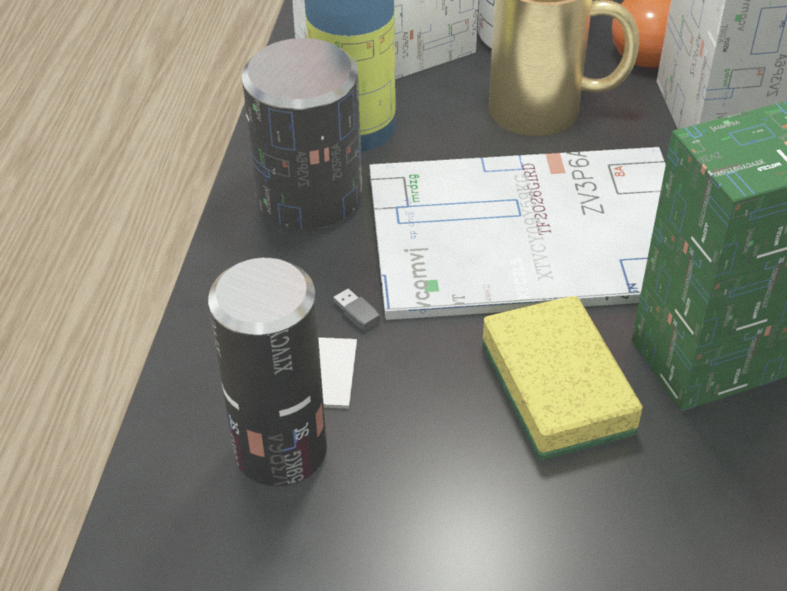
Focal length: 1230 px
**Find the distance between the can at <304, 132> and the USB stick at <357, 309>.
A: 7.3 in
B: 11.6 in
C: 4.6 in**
C

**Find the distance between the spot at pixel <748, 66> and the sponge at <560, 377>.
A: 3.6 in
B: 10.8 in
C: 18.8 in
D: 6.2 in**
B

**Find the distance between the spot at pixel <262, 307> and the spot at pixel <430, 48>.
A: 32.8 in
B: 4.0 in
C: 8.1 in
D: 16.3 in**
D

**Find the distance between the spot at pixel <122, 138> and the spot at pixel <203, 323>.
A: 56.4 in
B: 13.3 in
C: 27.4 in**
A

